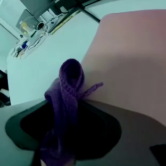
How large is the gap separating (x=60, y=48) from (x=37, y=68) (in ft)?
0.376

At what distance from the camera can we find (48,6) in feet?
0.764

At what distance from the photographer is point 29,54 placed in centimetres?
37.9

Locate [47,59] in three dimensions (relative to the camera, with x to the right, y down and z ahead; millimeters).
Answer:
(-122, -76, 248)

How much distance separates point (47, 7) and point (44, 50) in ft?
0.722

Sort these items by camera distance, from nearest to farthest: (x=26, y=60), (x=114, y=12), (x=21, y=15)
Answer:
1. (x=114, y=12)
2. (x=26, y=60)
3. (x=21, y=15)

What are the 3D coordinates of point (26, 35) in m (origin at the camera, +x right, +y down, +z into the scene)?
(-0.372, -0.303, 0.383)

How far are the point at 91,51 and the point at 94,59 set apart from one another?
2.4 cm

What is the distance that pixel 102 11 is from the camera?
8.40 inches

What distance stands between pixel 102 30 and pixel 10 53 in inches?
58.41

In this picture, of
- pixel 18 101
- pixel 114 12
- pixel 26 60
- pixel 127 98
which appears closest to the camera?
pixel 127 98

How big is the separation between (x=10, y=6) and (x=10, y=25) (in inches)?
32.98

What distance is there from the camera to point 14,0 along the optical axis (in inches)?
13.22

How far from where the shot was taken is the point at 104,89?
0.412 ft

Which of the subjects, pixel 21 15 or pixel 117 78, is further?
pixel 21 15

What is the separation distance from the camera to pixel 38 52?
31.6cm

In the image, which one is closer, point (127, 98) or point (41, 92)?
point (127, 98)

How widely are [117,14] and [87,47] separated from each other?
129 millimetres

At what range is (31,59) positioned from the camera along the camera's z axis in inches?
12.79

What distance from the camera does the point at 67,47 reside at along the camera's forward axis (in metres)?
0.217

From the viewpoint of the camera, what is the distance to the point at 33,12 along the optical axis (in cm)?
30.9

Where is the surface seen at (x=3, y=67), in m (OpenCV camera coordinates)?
(-2.602, -0.358, 1.875)

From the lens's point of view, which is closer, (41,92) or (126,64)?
(126,64)
